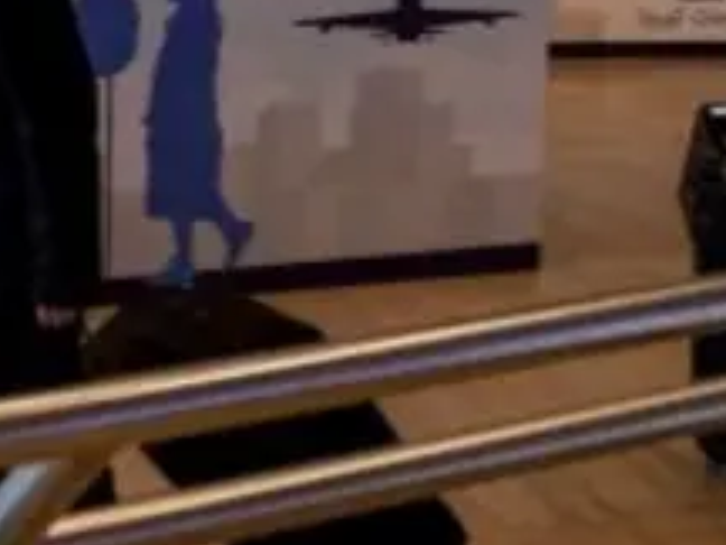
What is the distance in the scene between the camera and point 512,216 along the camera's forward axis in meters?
9.84

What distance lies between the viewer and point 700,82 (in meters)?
16.6

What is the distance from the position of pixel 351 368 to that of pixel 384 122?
6.92 meters

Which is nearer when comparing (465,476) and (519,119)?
(465,476)

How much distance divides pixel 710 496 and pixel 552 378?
133 centimetres

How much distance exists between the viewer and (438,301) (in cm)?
930

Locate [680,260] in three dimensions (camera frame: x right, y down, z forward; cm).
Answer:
(114, -4, 1025)

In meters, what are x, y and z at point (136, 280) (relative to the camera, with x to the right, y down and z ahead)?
(-0.73, 0.03, 9.08)

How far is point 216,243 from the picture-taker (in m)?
9.18

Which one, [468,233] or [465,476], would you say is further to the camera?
[468,233]

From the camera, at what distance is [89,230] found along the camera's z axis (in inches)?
180

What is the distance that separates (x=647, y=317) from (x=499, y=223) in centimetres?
700

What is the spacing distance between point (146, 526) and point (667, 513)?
4.37m

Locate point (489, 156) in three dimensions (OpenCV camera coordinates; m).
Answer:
(0.43, -0.40, 9.71)

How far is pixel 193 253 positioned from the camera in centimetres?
915

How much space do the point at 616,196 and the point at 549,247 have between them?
1.50 meters

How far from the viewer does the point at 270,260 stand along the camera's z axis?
9.31 metres

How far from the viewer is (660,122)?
1454cm

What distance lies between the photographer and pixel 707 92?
16.0 meters

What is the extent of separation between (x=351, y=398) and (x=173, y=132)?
654 centimetres
